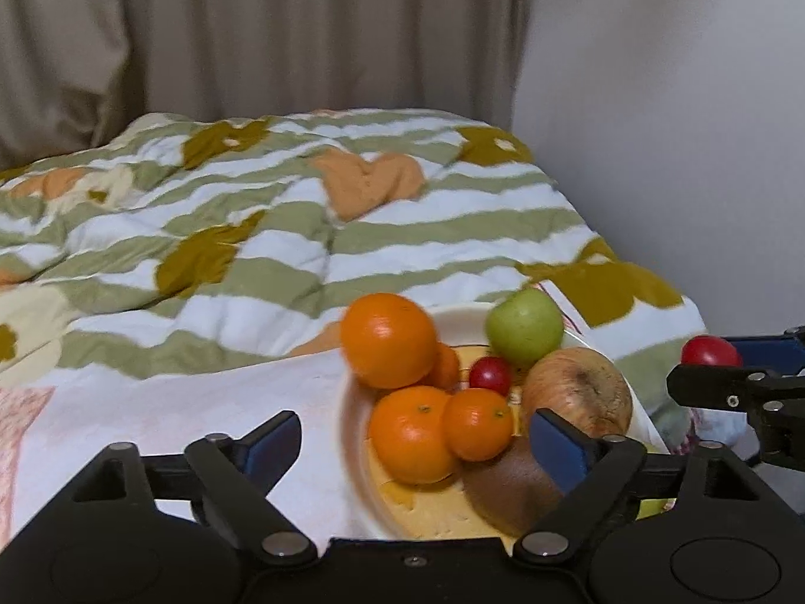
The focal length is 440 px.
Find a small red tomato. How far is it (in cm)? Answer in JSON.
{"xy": [489, 373], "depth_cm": 28.5}
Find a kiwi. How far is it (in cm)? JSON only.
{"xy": [509, 490], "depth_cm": 21.5}
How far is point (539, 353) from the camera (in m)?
0.274
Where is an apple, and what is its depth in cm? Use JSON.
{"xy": [525, 325], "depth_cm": 27.4}
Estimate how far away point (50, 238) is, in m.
0.632
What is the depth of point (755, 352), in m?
0.163
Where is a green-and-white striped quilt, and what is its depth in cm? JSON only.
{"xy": [180, 248], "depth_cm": 64.3}
